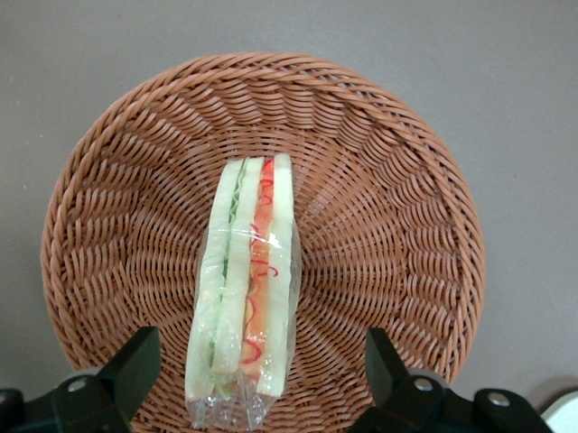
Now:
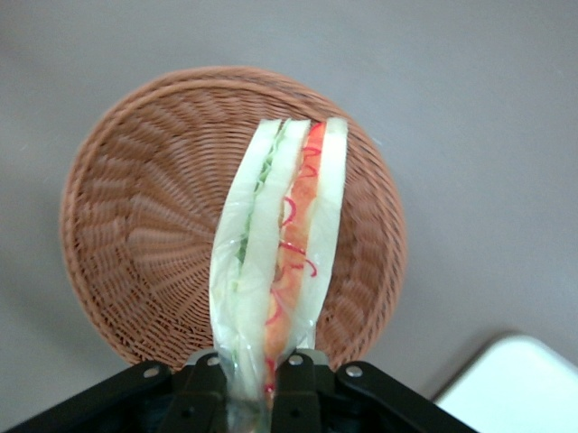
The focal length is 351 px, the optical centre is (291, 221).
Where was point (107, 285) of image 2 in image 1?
[98, 322]
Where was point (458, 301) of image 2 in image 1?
[520, 346]
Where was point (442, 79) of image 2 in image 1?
[515, 87]
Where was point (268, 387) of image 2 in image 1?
moved
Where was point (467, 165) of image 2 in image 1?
[539, 188]
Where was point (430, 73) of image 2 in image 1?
[502, 79]
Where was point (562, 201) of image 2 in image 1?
out of view
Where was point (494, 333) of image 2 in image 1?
[561, 384]
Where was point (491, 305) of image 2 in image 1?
[559, 351]
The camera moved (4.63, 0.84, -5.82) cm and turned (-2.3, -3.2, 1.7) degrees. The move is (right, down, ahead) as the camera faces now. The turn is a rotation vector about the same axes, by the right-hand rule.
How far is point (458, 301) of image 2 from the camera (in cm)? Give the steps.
In image 1: (520, 346)
Lens distortion: small
With the camera's turn undone = (520, 346) rotated by (2.3, 3.2, -1.7) degrees = (549, 328)
Parallax in x = 549 - 458 = 91 px
Pixels from centre = 549 - 291 = 258 px
Depth = (focal length * move right - pixels from centre * move ahead) / parallax = (351 * 4.63 - 258 * (-5.82)) / 91 = (1625.13 - (-1501.56)) / 91 = 3126.69 / 91 = 34.4 cm
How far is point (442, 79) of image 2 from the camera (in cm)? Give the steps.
In image 1: (515, 87)
Lens distortion: small
With the camera's turn undone = (515, 87) rotated by (2.3, 3.2, -1.7) degrees = (543, 58)
Parallax in x = 543 - 442 = 101 px
Pixels from centre = 543 - 291 = 252 px
Depth = (focal length * move right - pixels from centre * move ahead) / parallax = (351 * 4.63 - 252 * (-5.82)) / 101 = (1625.13 - (-1466.64)) / 101 = 3091.77 / 101 = 30.6 cm
